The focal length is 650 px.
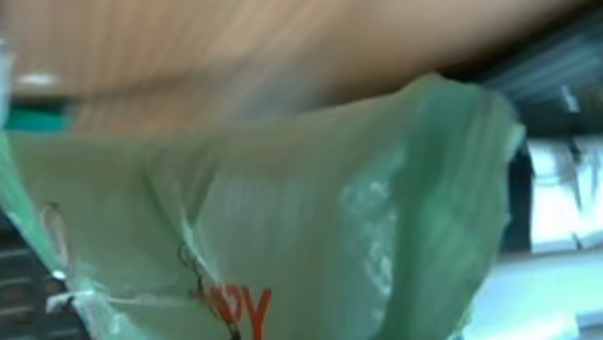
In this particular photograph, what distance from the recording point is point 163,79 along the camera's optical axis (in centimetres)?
29.1

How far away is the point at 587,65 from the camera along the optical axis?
28.8cm

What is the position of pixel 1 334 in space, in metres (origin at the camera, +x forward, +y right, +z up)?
(0.517, -0.229, -0.125)

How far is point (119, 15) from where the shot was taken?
214 millimetres

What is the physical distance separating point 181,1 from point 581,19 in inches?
6.61

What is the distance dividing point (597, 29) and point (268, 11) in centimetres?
13.9

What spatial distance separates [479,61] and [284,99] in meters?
0.105

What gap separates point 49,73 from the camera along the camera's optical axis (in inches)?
10.36

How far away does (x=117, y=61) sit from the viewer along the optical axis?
0.260m

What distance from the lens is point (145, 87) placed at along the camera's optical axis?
29.9cm

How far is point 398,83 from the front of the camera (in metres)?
0.349

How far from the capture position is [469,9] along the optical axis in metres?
0.248

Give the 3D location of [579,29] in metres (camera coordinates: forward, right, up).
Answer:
(0.269, 0.119, 0.060)

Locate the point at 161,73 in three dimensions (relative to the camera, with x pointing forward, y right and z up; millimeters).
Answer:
(281, -60, 42)

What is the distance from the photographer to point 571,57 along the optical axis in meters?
0.287
